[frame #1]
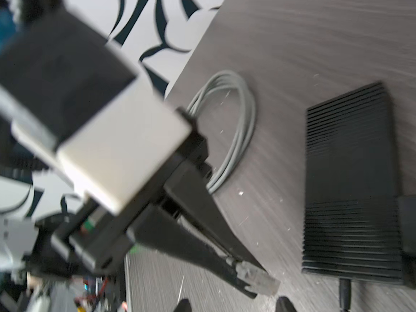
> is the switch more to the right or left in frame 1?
right
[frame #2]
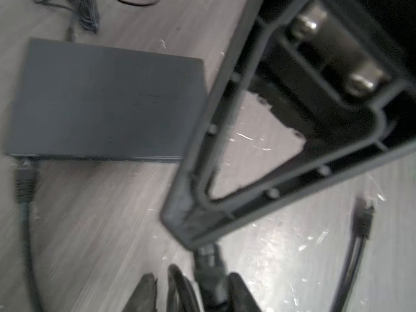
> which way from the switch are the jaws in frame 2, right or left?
right
